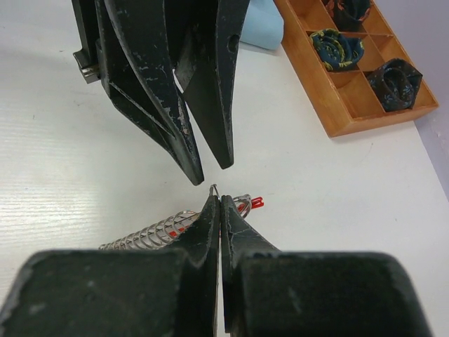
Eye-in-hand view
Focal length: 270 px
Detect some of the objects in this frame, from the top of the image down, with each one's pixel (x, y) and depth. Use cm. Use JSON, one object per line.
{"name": "rolled dark cloth", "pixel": [349, 15], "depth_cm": 46.6}
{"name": "light blue cloth", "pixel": [263, 26], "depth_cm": 41.3}
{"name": "rolled dark cloth", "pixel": [338, 52], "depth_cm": 43.4}
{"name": "rolled dark cloth", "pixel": [396, 83], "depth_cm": 45.8}
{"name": "wooden compartment box", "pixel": [346, 102], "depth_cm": 47.3}

